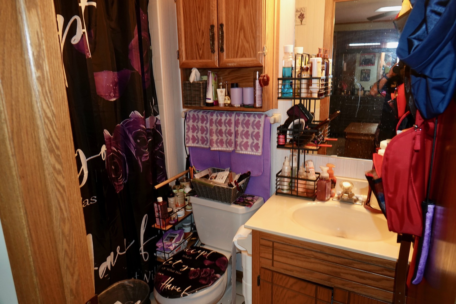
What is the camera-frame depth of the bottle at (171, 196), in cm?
200.1
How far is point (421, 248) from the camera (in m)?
0.643
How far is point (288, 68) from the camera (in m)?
1.588
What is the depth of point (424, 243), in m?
0.643
